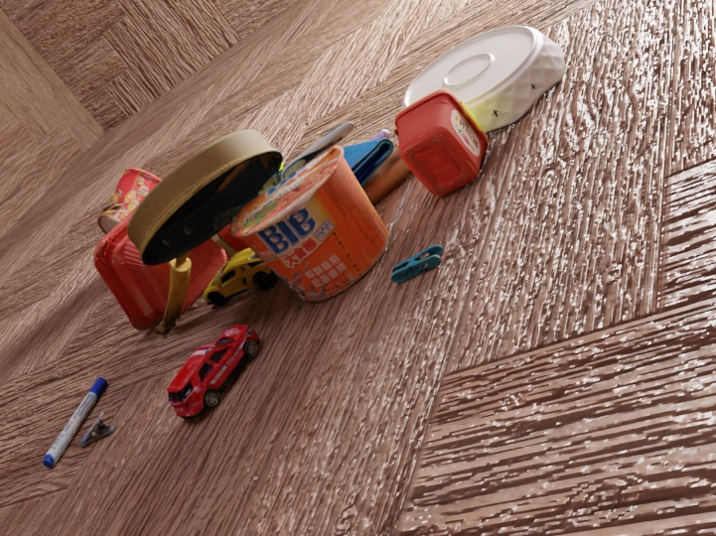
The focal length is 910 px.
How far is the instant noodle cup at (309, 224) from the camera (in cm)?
98.2
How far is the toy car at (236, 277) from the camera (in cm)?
113.6
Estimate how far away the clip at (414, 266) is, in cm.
86.5
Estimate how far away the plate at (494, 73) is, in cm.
108.7
